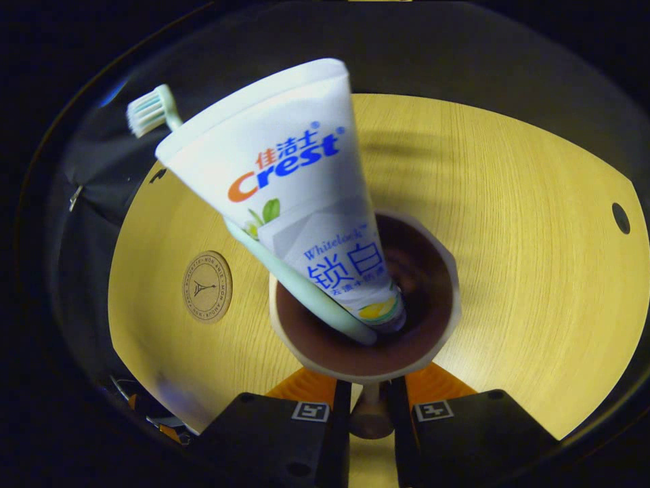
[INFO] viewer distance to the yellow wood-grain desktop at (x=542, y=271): 12.1 cm
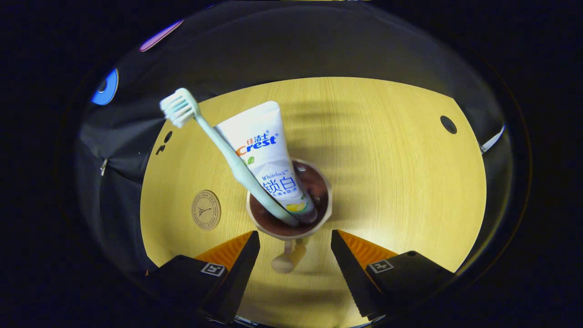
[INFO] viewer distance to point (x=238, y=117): 9.0 cm
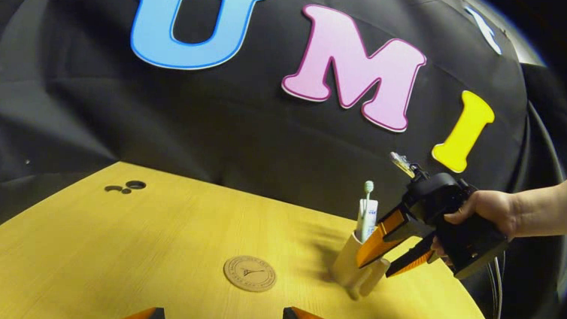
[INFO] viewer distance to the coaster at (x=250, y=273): 33.9 cm
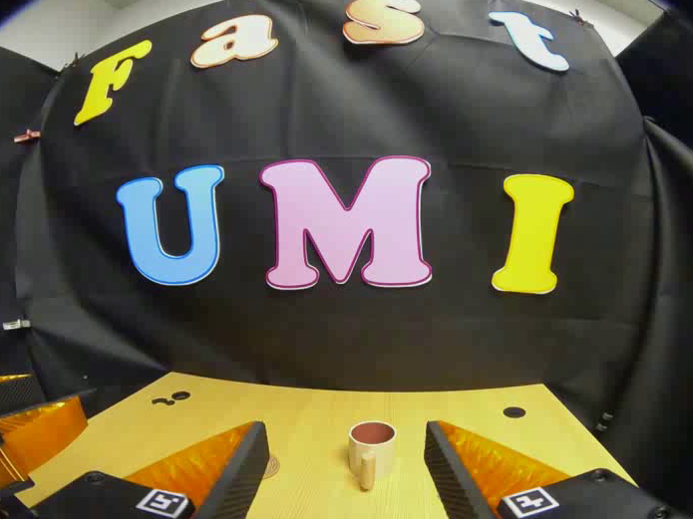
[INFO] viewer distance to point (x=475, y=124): 59.7 cm
